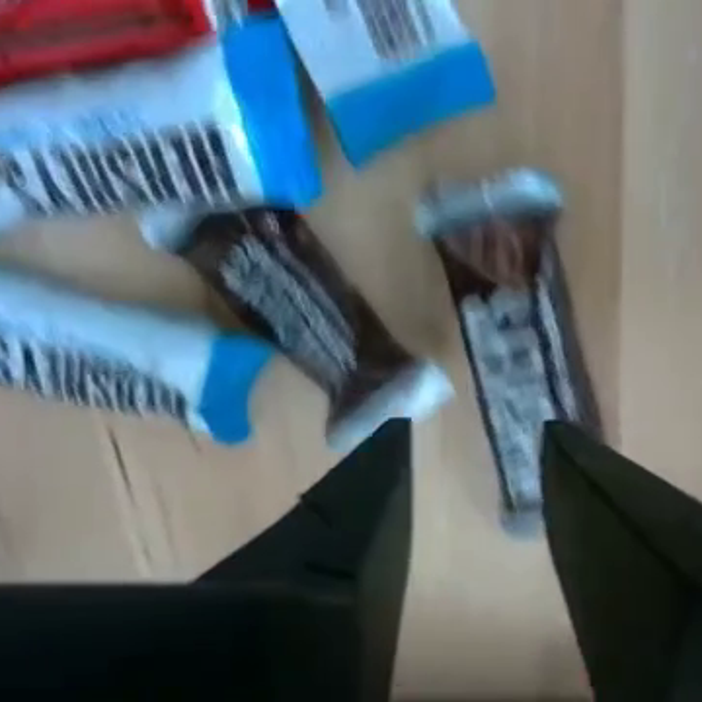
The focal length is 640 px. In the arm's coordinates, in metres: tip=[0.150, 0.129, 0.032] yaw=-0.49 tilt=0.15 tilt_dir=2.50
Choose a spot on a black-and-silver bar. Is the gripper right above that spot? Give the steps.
Black-and-silver bar: pixel (517, 381)
Where the gripper would land: (503, 378)
Gap right in the picture ≈ 0.004 m
Gap up in the picture ≈ 0.000 m
Picture right, in the arm's axes = (cos(yaw), sin(yaw)) = (cos(-0.49), sin(-0.49)) = (0.882, -0.471)
Picture up, in the arm's axes = (-sin(yaw), cos(yaw)) = (0.471, 0.882)
Move = gap right × picture right + gap up × picture up = 0.004 × (0.882, -0.471) + 0.000 × (0.471, 0.882) = (0.004, -0.002) m
Goal = tip + move = (0.150, 0.129) + (0.004, -0.002) = (0.154, 0.127) m
Length of the move = √(0.004² + (-0.002)²) = 0.004 m
Lined up (within 0.02 m)? 0.004 < 0.02, so yes
